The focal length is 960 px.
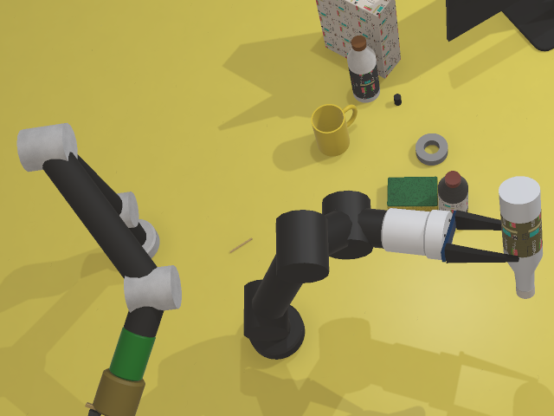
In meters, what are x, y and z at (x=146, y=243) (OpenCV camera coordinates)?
(-0.266, 0.073, 1.954)

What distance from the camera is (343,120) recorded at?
1932mm

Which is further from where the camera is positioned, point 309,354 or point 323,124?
point 323,124

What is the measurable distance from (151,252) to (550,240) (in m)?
0.79

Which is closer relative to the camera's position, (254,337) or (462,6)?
(254,337)

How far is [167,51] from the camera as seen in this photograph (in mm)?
2207

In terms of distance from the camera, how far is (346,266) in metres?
1.89

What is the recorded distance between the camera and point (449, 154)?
196.5 cm

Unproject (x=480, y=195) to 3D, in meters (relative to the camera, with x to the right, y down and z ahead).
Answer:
(0.408, -0.025, 1.913)

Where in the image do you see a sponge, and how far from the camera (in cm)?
(413, 193), 190.7 cm

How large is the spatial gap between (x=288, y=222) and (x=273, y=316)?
10.66 inches

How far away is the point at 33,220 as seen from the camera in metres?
2.07

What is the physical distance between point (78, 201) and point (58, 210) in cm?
58.5

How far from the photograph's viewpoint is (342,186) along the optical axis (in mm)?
1975

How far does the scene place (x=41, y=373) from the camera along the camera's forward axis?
6.250 feet

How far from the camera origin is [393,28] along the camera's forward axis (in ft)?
6.46

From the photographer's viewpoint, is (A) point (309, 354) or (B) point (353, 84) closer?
(A) point (309, 354)

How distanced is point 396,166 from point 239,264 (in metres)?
0.38
